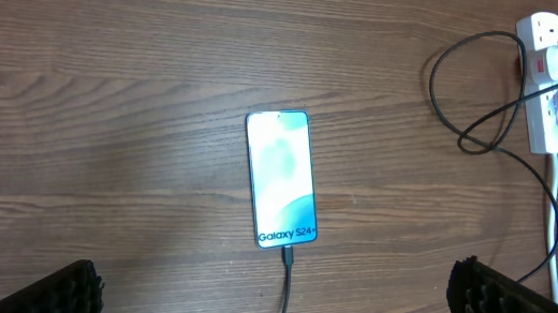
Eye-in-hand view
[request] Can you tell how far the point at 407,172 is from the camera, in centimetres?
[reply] 47.3 cm
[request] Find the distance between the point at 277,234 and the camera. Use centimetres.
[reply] 40.8 cm
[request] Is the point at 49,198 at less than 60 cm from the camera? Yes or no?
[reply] yes
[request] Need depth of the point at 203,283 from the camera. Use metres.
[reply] 0.389 m
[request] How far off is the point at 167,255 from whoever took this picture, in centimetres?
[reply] 37.8 cm
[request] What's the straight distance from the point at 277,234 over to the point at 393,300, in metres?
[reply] 0.190 m
